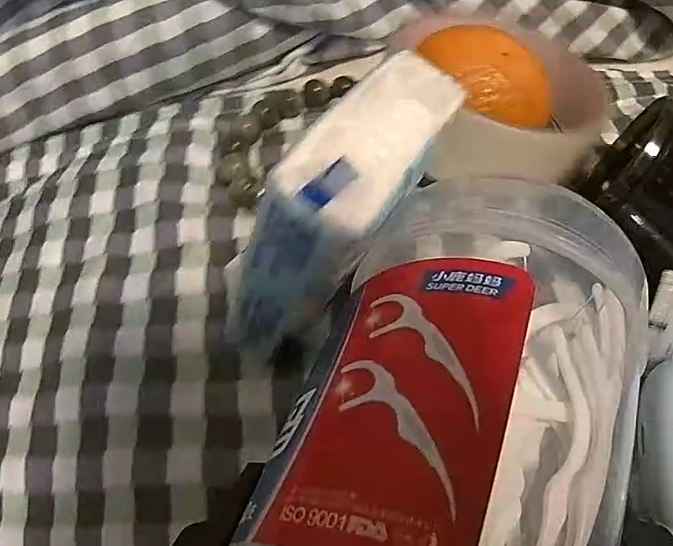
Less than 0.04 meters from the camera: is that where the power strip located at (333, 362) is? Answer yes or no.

This image doesn't seem to have a power strip in it.

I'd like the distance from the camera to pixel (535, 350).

0.079 meters

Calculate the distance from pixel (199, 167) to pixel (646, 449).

0.172 meters

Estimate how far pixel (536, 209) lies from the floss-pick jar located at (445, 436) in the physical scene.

0.047 meters

